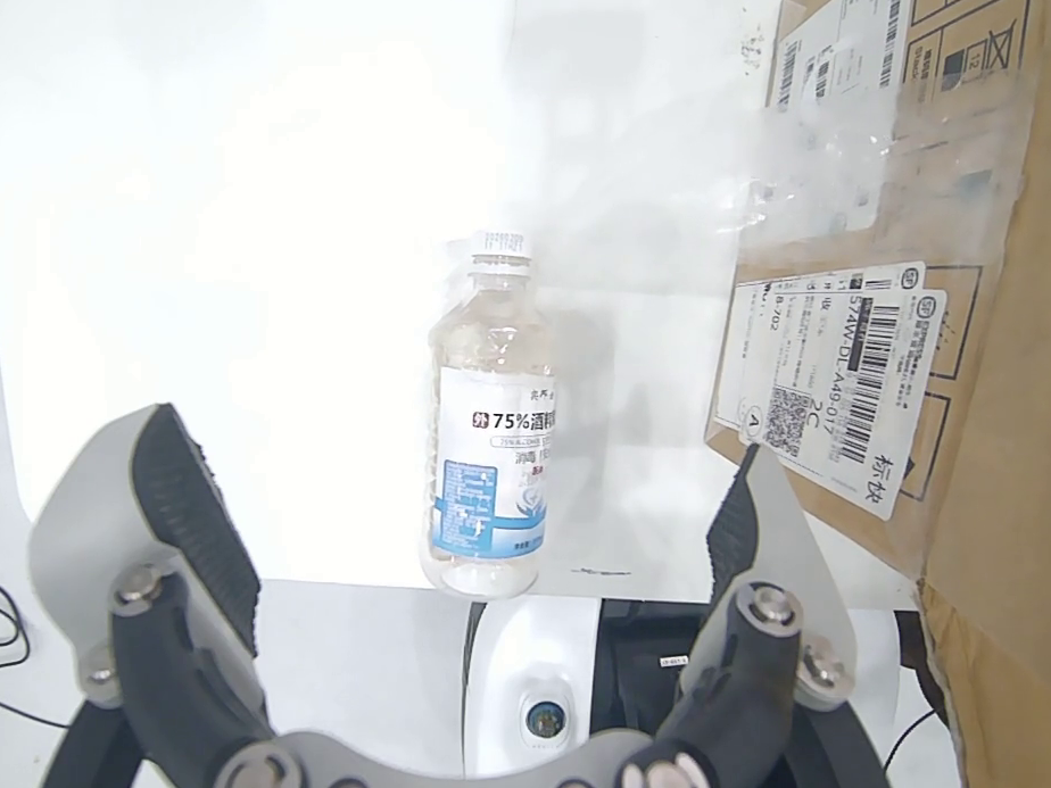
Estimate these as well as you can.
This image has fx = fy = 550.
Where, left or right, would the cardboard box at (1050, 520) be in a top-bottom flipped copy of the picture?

right

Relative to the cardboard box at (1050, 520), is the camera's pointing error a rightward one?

no

